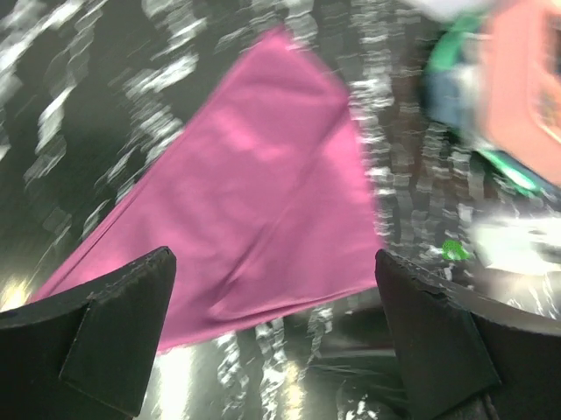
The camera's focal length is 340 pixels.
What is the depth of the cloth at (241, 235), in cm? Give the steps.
Actual size ≈ 23.4 cm
Edge pixels: (156, 161), (319, 303)
Apparent size = √((319 − 156)² + (303 − 161)²) = 216 px
Distance = focal length × actual size / apparent size = 340 × 23.4 / 216 = 36.8 cm
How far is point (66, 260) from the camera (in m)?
0.281
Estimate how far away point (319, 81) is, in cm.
44.0
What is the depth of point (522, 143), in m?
0.506
